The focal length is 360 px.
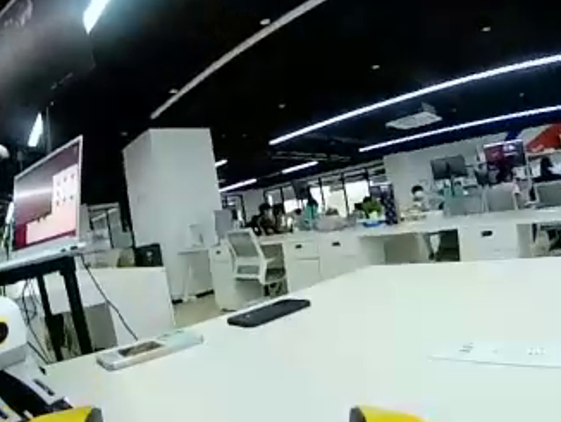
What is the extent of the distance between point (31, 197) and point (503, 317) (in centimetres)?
102.1

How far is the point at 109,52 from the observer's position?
118.50 inches

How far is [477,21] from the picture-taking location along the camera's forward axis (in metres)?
3.19

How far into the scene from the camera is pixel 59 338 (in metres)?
1.47

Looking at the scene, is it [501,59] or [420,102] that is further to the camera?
[420,102]

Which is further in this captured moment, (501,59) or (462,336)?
(501,59)

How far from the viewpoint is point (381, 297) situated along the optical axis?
653 mm

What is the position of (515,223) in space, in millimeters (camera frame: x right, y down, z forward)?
(1452, 25, 1884)

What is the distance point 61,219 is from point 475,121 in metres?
6.05

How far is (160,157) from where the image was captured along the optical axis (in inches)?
191.52

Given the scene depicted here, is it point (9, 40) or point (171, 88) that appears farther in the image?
point (171, 88)

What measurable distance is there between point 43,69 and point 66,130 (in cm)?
451.7

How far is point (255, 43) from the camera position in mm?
3511

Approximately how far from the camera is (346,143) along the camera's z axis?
541.0 cm

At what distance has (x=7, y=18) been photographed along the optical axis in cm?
63.9

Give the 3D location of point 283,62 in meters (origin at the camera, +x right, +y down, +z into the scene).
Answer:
(0.073, -1.732, 3.987)

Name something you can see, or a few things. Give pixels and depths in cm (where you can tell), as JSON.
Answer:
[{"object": "black keyboard", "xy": [272, 310], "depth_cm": 65.4}, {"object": "white strip", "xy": [556, 355]}, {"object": "white remote", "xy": [147, 348], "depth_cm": 48.8}]

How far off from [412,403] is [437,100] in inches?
225.53
